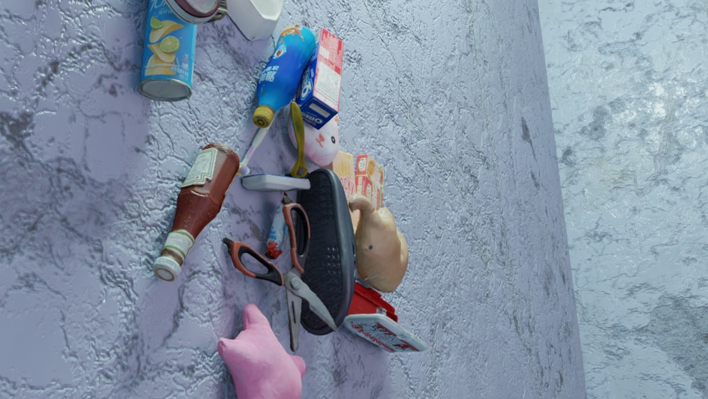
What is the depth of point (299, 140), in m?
1.10
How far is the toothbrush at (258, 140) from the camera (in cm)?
108.5
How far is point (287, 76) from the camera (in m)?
1.09
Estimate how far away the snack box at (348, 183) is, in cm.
124.9
